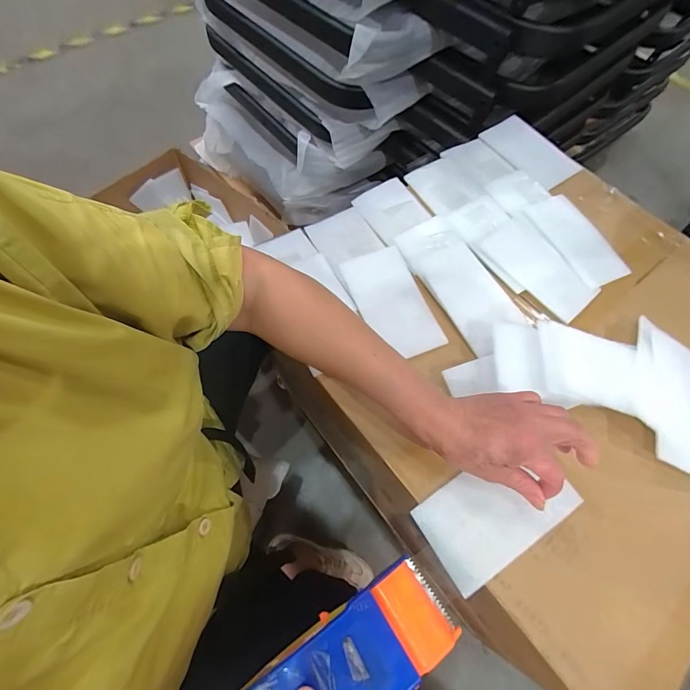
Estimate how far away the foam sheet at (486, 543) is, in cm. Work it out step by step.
Edge pixels: (448, 576), (568, 482)
True span ≈ 14.0 cm
Span in the image = √((568 - 448)² + (576 - 482)²) = 152 px
Focal length ≈ 360 px
Distance = focal length × true span / span in the image = 360 × 14.0 / 152 = 33.2 cm
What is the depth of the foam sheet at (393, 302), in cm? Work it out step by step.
Edge pixels: (365, 255), (419, 355)
True span ≈ 13.4 cm
Span in the image = √((419 - 365)² + (355 - 255)²) = 114 px
Distance = focal length × true span / span in the image = 360 × 13.4 / 114 = 42.3 cm
